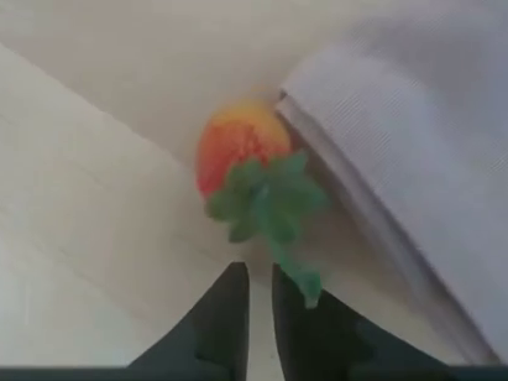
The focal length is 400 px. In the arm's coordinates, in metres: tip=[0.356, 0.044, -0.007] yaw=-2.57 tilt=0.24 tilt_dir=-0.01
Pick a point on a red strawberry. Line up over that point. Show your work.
Red strawberry: at (241, 139)
Going straight down, the gripper lands at: (271, 281)
Error right in the image ≈ -0.006 m
Error up in the image ≈ 0.039 m
Image right, in the arm's axes = (cos(yaw), sin(yaw)) = (cos(-2.57), sin(-2.57)) = (-0.841, -0.541)
Image up, in the arm's axes = (-sin(yaw), cos(yaw)) = (0.541, -0.841)
Move = error right * image right + error up * image up = -0.006 * (-0.841, -0.541) + 0.039 * (0.541, -0.841) = (0.026, -0.030) m
New position = tip + move = (0.356, 0.044) + (0.026, -0.030) = (0.382, 0.014) m
Length of the move = sqrt(0.026^2 + (-0.030)^2) = 0.040 m
Already lined up (within 0.02 m)? 0.040 >= 0.02, so no
